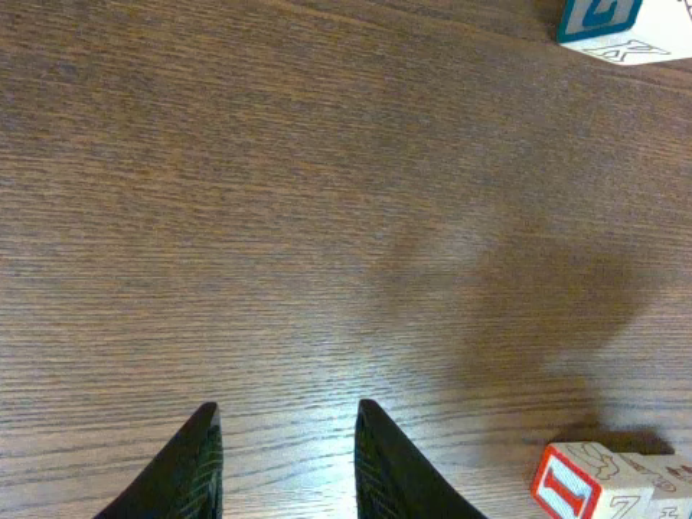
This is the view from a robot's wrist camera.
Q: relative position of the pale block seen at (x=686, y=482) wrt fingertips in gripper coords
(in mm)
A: About 188 millimeters right, 119 millimeters down and 81 millimeters forward.
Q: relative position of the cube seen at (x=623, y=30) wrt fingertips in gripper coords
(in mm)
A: About 99 millimeters right, 73 millimeters up and 83 millimeters forward.
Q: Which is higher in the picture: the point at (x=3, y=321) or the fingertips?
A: The point at (x=3, y=321) is higher in the picture.
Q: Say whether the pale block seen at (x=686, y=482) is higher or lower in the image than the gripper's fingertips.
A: The pale block seen at (x=686, y=482) is lower in the image.
